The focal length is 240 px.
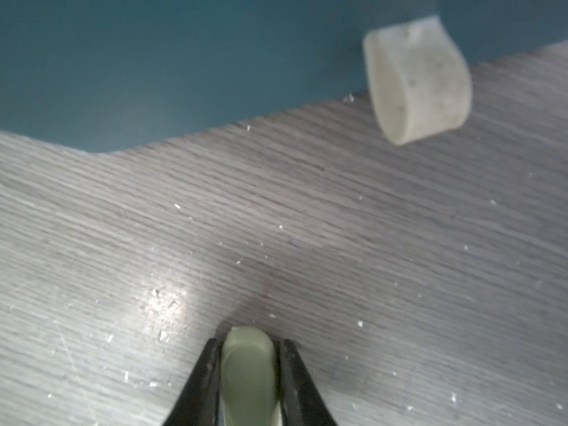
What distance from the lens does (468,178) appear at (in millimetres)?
101

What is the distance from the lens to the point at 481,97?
0.327 ft

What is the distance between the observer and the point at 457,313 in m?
0.104

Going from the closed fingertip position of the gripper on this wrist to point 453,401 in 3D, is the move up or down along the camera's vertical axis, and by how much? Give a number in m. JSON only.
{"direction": "down", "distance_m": 0.021}

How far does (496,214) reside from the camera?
0.103 meters

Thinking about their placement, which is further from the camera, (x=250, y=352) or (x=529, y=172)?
(x=529, y=172)

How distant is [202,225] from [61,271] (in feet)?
0.193

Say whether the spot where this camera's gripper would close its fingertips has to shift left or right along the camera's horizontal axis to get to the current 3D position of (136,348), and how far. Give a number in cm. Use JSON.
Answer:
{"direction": "left", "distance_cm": 4.9}

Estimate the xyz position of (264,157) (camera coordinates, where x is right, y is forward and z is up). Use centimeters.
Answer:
(-0.8, 9.1, 2.0)

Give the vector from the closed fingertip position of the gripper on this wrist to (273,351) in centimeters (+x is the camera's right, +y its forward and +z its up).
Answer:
(0.7, -1.0, 0.6)

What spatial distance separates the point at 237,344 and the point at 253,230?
38 millimetres

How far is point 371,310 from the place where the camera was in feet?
0.327

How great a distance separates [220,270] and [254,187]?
0.033 m

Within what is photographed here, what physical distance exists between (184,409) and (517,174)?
13.9 centimetres

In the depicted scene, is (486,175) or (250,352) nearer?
(250,352)

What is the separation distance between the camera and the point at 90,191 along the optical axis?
84 millimetres

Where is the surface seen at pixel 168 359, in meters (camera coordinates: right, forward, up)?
(-0.047, 0.091, -0.056)

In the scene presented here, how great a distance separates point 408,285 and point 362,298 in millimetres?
19

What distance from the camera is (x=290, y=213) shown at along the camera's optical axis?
0.308ft

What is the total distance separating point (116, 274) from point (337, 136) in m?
0.100

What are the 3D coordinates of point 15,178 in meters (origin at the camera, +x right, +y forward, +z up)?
(-0.104, 0.080, 0.013)

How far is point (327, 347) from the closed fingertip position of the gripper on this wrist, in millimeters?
28

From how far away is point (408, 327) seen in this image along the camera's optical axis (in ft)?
0.334

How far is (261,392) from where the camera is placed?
0.260 feet

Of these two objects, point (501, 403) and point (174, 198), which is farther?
point (501, 403)
